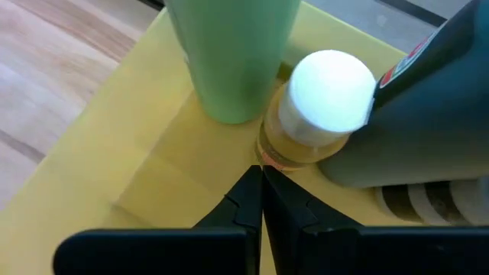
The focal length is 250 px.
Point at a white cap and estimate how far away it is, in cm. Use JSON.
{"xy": [326, 102], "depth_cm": 7.3}
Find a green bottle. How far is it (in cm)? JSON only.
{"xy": [233, 31], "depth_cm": 7.6}
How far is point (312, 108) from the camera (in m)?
0.073
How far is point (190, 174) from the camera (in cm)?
16.3
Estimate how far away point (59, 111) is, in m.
0.170
